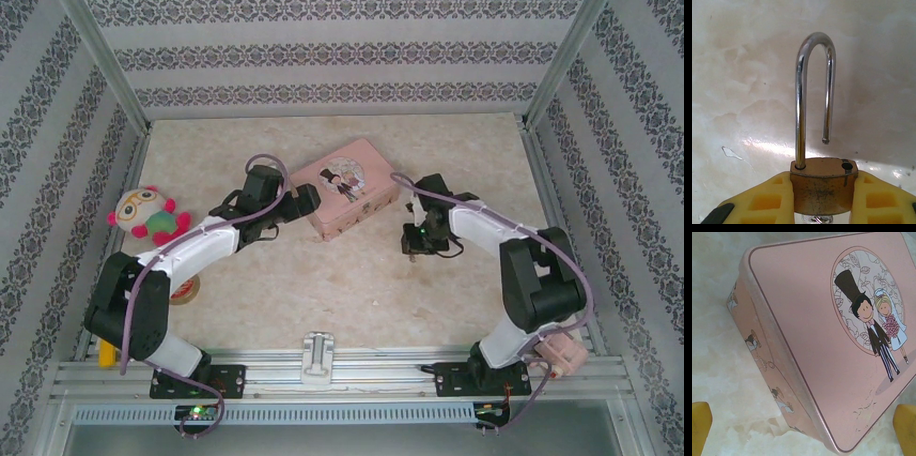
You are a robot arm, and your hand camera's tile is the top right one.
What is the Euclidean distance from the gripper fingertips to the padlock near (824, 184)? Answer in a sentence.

The padlock near (824, 184) is located 15 millimeters from the end effector's fingertips.

